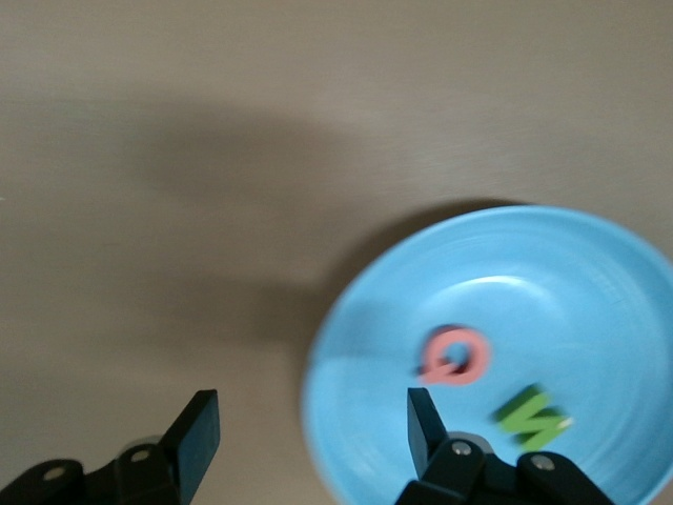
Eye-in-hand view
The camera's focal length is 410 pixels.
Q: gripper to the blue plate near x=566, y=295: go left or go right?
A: From the hand's current position, the blue plate near x=566, y=295 is to the right.
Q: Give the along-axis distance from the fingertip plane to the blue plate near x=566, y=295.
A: Along the tool axis, the blue plate near x=566, y=295 sits beyond the tool tip by 4.5 centimetres.
